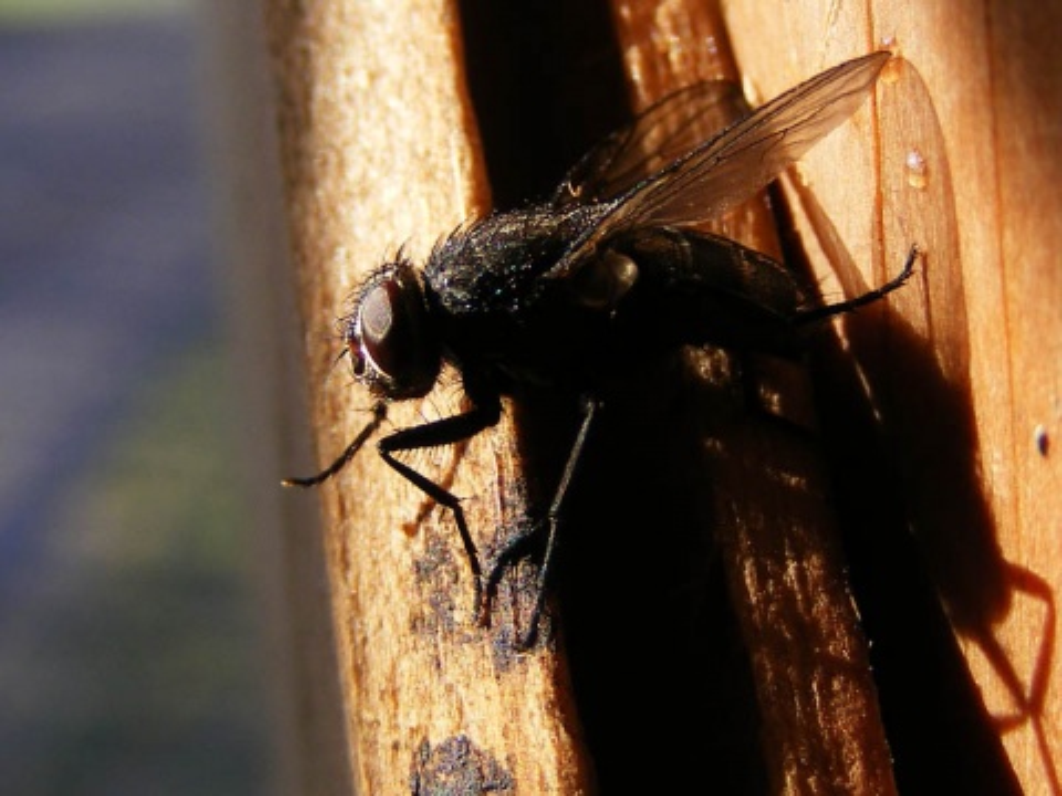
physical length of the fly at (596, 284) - 1.3 cm
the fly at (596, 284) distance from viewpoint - 3.9 cm
